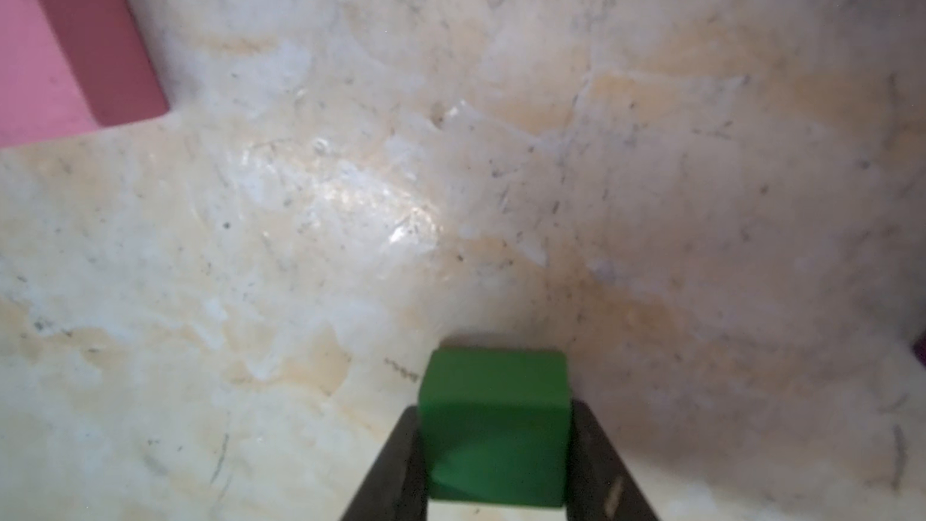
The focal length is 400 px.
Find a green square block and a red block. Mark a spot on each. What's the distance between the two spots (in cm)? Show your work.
Green square block: at (494, 395), depth ≈ 8.4 cm
Red block: at (30, 57), depth ≈ 6.9 cm
Difference across the image ≈ 10.0 cm
Depth difference = 8.4 - 6.9 = 1.5 cm
Straight-line distance = √(difference across the image² + depth difference²) = √(10.0² + 1.5²) = 10.1 cm
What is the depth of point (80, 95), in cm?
7.0
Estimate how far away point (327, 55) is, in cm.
7.9
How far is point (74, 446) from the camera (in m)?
0.124
